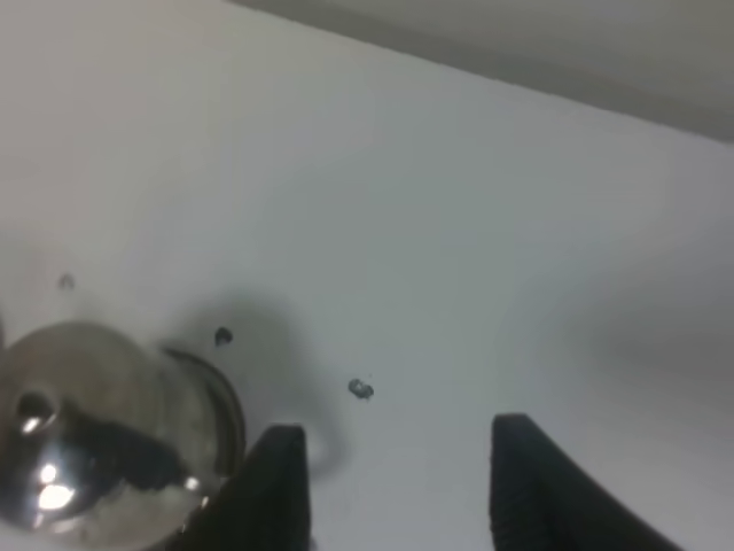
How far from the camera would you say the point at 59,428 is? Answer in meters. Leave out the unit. 0.241
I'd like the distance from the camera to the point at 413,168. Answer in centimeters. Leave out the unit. 37.5
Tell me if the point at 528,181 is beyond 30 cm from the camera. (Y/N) Y.
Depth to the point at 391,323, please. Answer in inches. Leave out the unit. 13.5
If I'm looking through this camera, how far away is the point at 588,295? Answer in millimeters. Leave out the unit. 338
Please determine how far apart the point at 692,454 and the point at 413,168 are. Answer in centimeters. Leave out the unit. 19.1
